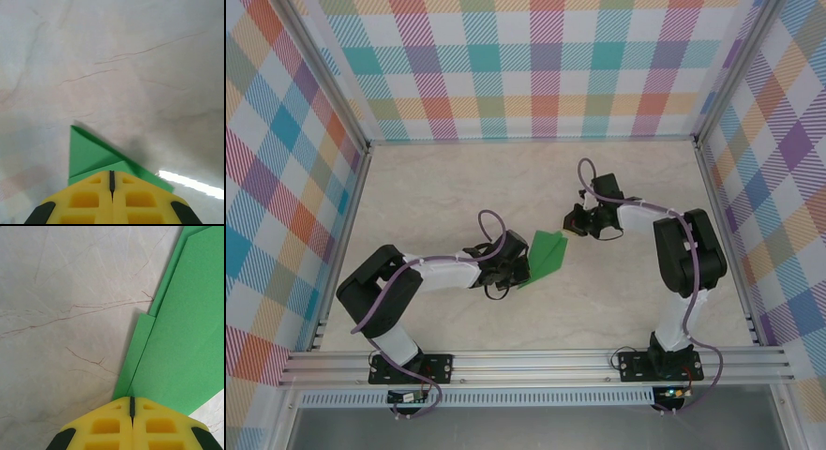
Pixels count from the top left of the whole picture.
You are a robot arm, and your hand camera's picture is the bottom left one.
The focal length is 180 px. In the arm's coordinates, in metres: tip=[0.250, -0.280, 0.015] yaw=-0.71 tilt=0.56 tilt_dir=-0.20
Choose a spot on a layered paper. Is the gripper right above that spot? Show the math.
Layered paper: pixel (208, 319)
Spot straight below the gripper: (130, 405)
Offset right in the picture ≈ 0.051 m
Offset up in the picture ≈ 0.043 m
Picture right, in the arm's axes = (cos(yaw), sin(yaw)) = (cos(-0.71), sin(-0.71)) = (0.758, -0.652)
Picture up, in the arm's axes = (-sin(yaw), cos(yaw)) = (0.652, 0.758)
Move = offset right × picture right + offset up × picture up = 0.051 × (0.758, -0.652) + 0.043 × (0.652, 0.758) = (0.067, -0.001) m
Goal = tip + move = (0.250, -0.280) + (0.067, -0.001) = (0.317, -0.281) m
Distance to move = √(0.067² + (-0.001)²) = 0.067 m
Lined up (within 0.02 m)? 0.067 ≥ 0.02, so no
